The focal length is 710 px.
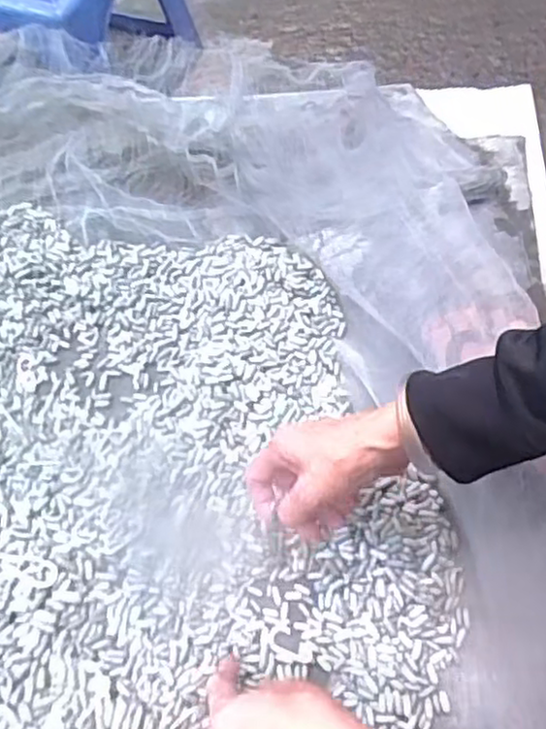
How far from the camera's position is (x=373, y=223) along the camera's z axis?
2.225 ft

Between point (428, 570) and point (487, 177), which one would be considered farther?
point (487, 177)

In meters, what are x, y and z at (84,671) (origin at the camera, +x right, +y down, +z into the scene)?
(-0.122, 0.201, 0.482)

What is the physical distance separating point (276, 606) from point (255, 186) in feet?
1.24

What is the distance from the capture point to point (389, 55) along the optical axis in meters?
1.02

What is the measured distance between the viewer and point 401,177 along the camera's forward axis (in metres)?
0.67

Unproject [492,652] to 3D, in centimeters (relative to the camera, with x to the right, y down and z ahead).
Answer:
(16.1, 21.1, 51.3)

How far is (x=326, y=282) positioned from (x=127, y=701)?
1.223ft

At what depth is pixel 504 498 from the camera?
0.54 m

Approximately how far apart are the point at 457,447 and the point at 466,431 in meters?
0.01

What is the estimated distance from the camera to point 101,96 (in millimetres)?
721

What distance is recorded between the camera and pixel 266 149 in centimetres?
65.8

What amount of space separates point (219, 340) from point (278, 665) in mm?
270

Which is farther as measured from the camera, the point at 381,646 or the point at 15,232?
the point at 15,232

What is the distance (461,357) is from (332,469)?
189 mm

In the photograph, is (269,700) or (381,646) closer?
(269,700)

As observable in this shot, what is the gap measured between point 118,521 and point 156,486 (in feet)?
0.13

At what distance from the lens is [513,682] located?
1.633 feet

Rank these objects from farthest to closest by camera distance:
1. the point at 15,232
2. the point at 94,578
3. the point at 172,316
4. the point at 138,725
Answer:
the point at 15,232 > the point at 172,316 > the point at 94,578 > the point at 138,725

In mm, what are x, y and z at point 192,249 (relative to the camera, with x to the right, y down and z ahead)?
(-78, -113, 704)

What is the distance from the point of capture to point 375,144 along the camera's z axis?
26.26 inches

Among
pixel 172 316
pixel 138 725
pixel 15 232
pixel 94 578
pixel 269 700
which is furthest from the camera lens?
pixel 15 232

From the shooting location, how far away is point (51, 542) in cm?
53.5
